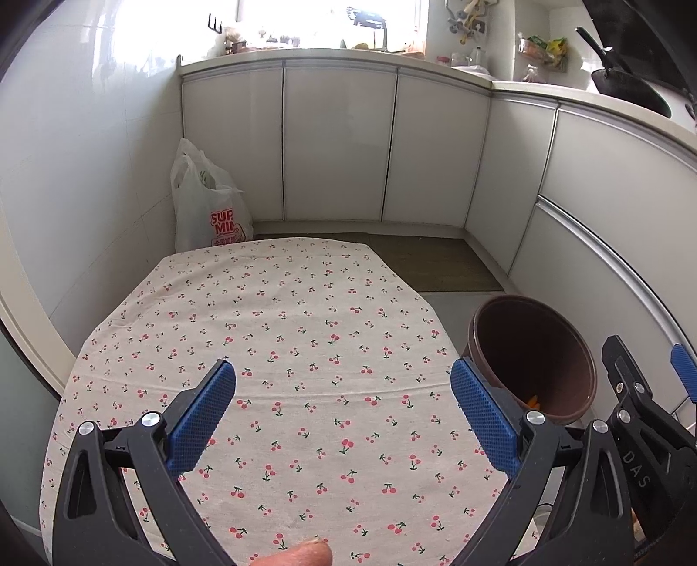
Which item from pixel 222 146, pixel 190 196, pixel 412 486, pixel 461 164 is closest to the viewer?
pixel 412 486

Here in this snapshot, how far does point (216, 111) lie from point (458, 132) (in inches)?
35.87

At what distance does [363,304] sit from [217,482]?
32.5 centimetres

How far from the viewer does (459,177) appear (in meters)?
0.975

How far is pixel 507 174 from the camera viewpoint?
774 millimetres

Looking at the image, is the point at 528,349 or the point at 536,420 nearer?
the point at 536,420

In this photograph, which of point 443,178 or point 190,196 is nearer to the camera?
point 190,196

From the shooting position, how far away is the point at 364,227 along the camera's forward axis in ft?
3.653

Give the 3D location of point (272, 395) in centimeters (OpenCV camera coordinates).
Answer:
(-8.4, 12.6, 28.9)

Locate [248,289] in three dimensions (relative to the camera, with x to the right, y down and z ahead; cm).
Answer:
(-16.2, 0.3, 43.5)

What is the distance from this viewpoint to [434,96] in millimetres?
761

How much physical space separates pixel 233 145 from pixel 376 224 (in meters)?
0.661

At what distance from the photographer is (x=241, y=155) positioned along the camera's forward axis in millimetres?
853

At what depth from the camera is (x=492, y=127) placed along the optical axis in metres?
0.793

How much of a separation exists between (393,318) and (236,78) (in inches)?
36.89

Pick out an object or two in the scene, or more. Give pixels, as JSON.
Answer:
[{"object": "counter", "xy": [331, 55]}]

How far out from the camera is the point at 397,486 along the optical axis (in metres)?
0.210

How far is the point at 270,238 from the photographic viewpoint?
1078 millimetres
